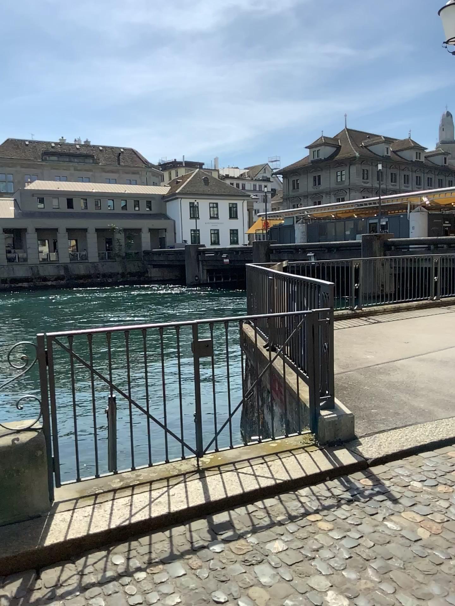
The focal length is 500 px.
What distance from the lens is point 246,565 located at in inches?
96.0

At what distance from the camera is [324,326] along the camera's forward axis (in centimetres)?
403

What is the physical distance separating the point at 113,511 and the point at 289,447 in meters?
1.37

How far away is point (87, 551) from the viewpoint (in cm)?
267

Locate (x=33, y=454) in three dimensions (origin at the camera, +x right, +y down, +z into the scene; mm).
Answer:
(-1140, 896, 2945)

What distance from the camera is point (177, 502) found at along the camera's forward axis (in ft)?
10.2

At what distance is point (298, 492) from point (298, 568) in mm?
766

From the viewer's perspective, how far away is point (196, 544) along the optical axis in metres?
2.65

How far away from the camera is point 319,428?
3.89 m

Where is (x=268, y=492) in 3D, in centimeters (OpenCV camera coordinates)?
(25, 120, 317)

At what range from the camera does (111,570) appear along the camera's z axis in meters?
2.49

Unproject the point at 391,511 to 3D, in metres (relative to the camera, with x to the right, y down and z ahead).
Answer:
(0.91, 1.18, 2.83)

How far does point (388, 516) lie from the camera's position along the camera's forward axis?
278 cm

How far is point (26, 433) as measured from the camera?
2.92 metres
